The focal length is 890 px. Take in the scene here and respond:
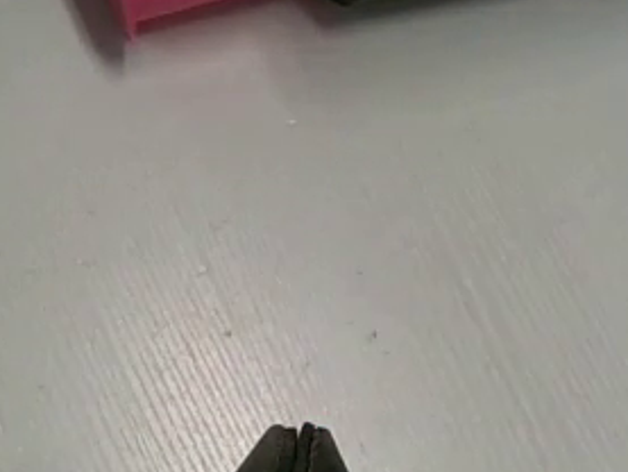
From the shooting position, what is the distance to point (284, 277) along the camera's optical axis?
0.328 metres

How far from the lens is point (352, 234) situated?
34.2cm

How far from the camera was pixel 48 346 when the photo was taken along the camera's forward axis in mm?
298

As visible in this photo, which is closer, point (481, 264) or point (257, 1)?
point (481, 264)

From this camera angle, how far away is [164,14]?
36.1cm

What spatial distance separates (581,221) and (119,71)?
194mm

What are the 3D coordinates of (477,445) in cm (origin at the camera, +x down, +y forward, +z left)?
(7.7, 31.9, -6.0)

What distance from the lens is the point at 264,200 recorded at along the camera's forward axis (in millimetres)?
339

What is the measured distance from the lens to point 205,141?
1.125 feet

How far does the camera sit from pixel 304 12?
1.239 ft

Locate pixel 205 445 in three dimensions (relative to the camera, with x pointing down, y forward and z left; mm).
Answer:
(71, 296, 37)

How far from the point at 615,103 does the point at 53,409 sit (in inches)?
10.65

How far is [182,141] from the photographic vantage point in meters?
0.341

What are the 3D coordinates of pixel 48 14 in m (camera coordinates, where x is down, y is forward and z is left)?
(-0.082, 0.349, 0.100)

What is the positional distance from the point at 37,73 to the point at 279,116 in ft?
0.298

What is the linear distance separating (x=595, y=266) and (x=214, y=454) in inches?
6.86

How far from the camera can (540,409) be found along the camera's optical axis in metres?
0.331

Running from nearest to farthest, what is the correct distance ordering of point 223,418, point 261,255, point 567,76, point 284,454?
point 284,454, point 223,418, point 261,255, point 567,76

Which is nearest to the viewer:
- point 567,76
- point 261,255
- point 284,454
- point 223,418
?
point 284,454

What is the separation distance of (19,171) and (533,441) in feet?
0.693

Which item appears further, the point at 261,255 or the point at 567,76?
the point at 567,76

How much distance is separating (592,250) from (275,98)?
0.468 ft

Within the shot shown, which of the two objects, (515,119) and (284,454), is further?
(515,119)
